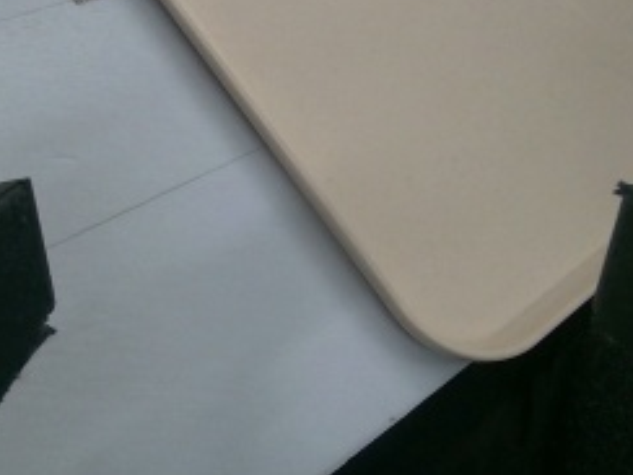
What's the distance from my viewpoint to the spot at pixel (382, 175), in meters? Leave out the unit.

0.220

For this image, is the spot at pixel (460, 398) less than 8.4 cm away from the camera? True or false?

false

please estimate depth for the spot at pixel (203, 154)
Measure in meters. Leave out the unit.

0.205

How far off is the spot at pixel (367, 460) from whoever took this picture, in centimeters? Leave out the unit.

17.4

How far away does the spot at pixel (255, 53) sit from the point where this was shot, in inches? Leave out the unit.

9.0

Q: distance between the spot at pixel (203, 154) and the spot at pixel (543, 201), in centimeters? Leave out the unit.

13.9

